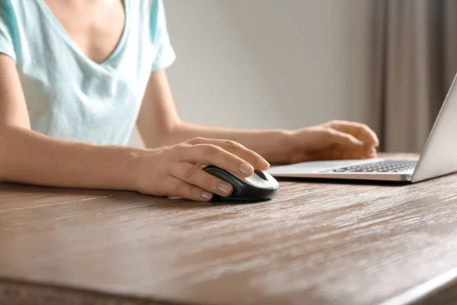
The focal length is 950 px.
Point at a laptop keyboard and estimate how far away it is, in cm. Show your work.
Location: (380, 167)
Edges: (331, 171), (417, 162)
Size in the image = sqrt((417 - 331)^2 + (171 - 162)^2) = 86 px
Actual size ≈ 12.8 cm
Depth = focal length * actual size / size in the image = 950 * 12.8 / 86 = 141.4 cm
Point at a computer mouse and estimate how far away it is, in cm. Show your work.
Location: (246, 185)
Edges: (203, 169), (277, 191)
Size in the image = sqrt((277 - 203)^2 + (191 - 169)^2) = 77 px
Actual size ≈ 9.3 cm
Depth = focal length * actual size / size in the image = 950 * 9.3 / 77 = 114.7 cm
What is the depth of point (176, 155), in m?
1.189
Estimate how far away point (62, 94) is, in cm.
166.0
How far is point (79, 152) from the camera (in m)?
1.292
